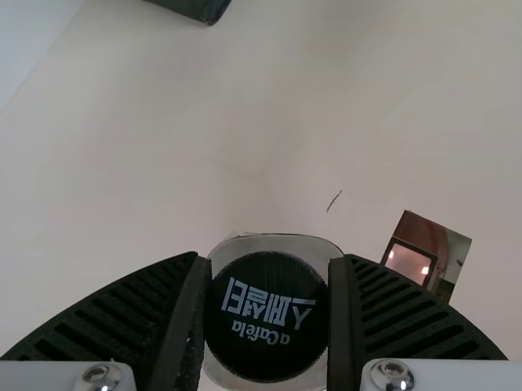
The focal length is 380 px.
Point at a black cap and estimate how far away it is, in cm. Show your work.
Location: (267, 307)
Edge pixels: (266, 252), (266, 381)
Size in the image = 381 - 252 = 129 px
Actual size ~ 3.8 cm
Distance from the camera = focal length * actual size / size in the image = 380 * 3.8 / 129 = 11.2 cm
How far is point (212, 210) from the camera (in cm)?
31.8
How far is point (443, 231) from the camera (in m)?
0.309
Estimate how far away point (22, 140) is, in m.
0.338
